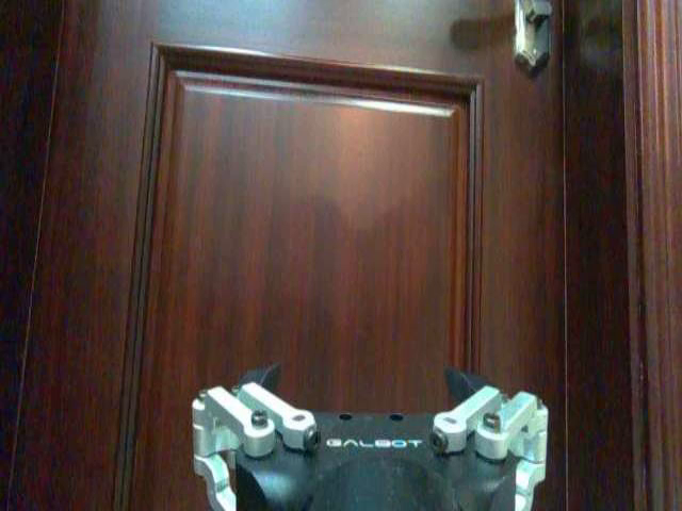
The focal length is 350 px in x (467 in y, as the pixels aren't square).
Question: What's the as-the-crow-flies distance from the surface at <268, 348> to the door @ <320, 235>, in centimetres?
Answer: Roughly 12.7 centimetres

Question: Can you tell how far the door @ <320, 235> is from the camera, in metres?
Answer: Roughly 0.455 metres

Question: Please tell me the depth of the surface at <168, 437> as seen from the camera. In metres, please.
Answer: Roughly 0.422 metres

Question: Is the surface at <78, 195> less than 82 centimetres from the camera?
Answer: Yep

